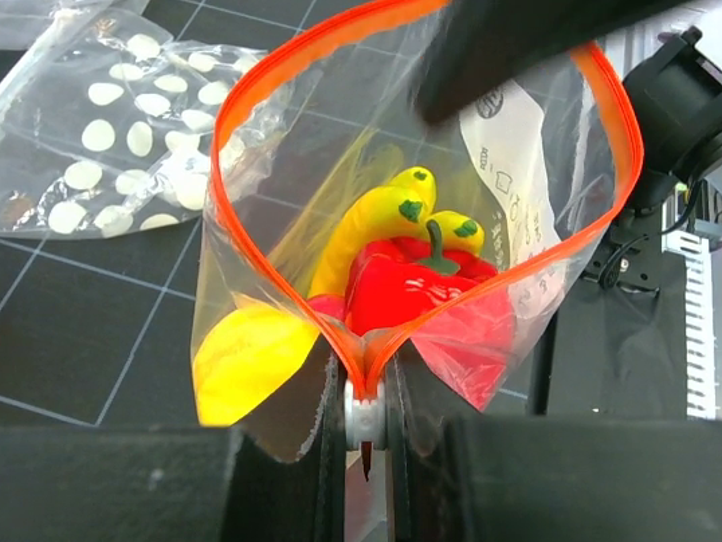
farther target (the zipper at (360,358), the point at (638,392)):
the point at (638,392)
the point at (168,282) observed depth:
16.2 inches
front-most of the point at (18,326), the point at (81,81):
the point at (18,326)
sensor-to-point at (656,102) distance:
14.0 inches
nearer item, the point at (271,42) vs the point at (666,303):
the point at (666,303)
